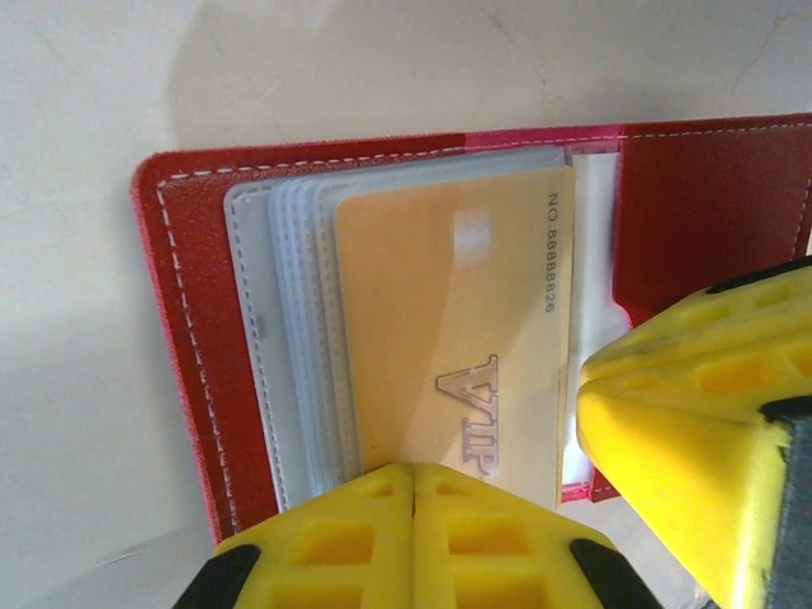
Q1. If a tracker's offset is estimated x minus true x (rightward positive), and it put the estimate on the tan card at (458,269) when the truth was the wallet, is the offset positive or negative?
A1. negative

Q2. Is it untrue that the tan card at (458,269) is not left of the wallet?
A2. yes

